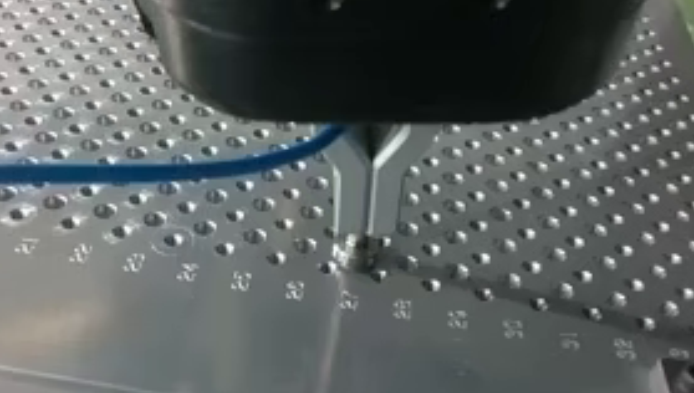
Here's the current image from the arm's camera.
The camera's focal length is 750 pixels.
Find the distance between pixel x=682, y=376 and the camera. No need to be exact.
0.26 m
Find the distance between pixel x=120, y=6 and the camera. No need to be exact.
0.43 m
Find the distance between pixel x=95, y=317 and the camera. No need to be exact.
0.25 m
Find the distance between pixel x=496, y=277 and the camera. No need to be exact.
0.30 m
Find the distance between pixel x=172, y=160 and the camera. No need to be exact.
0.33 m
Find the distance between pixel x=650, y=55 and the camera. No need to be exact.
0.47 m
